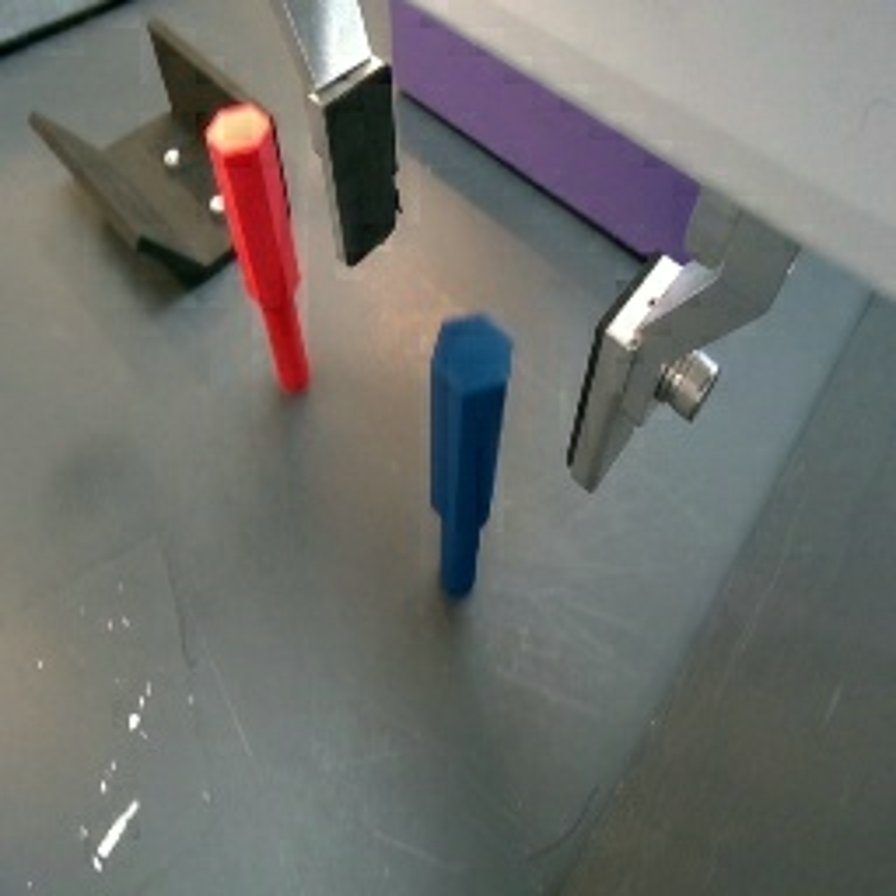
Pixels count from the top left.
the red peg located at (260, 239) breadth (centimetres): 2.0
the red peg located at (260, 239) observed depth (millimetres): 206
